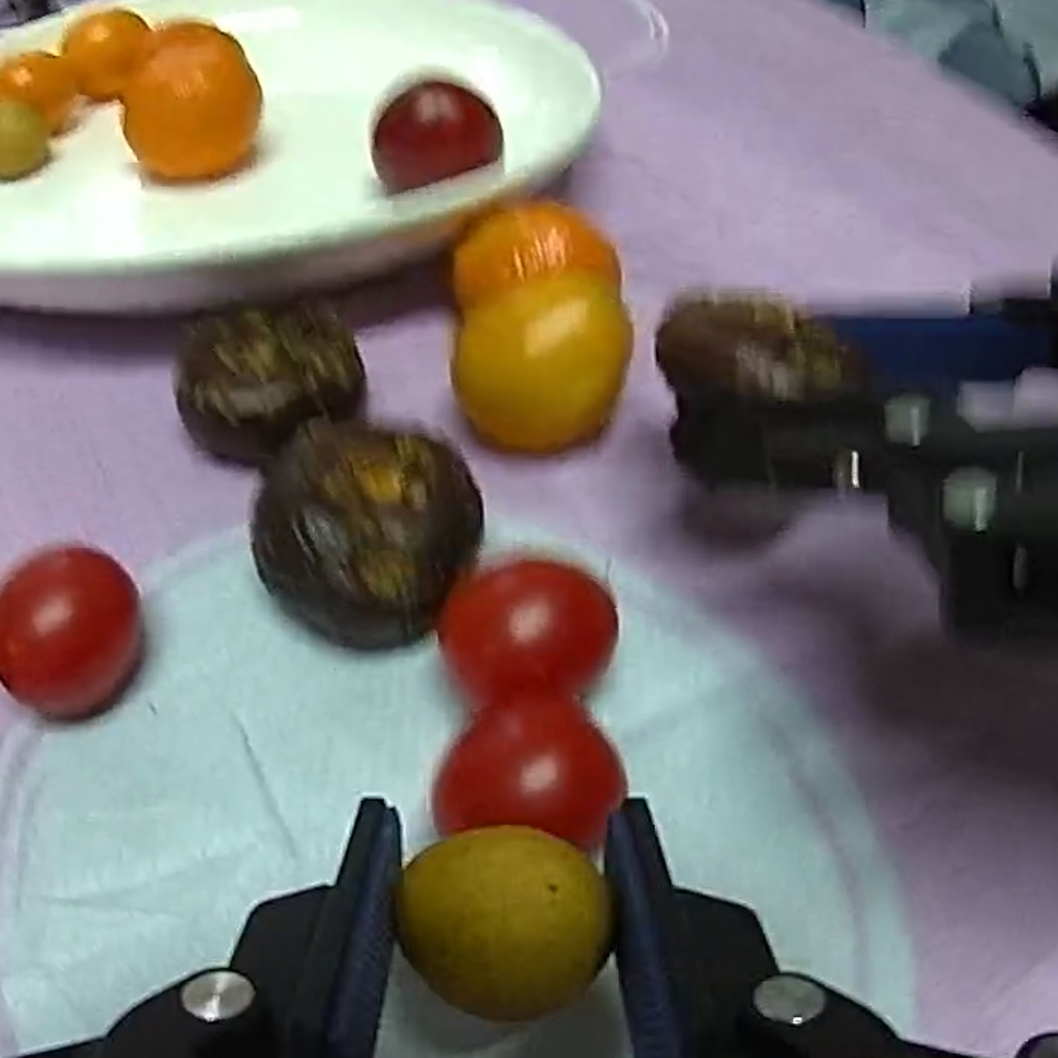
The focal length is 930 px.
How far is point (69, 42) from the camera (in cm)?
28.5
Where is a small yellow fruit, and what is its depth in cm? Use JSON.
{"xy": [501, 912], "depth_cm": 10.5}
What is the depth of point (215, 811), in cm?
15.0
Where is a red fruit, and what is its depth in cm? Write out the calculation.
Location: (527, 763)
Edges: (446, 759), (624, 777)
Size in pixels = √((624 − 446)² + (777 − 759)²) = 179 px
True size ≈ 2.7 cm
Distance from the camera = focal length × true size / size in pixels = 930 × 2.7 / 179 = 14.0 cm
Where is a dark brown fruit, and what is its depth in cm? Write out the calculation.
Location: (367, 519)
Edges: (304, 622), (421, 433)
Size in pixels = √((421 − 304)² + (622 − 433)²) = 222 px
True size ≈ 4.2 cm
Distance from the camera = focal length × true size / size in pixels = 930 × 4.2 / 222 = 17.6 cm
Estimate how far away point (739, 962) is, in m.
0.086
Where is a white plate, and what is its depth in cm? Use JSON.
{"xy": [85, 234], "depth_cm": 24.4}
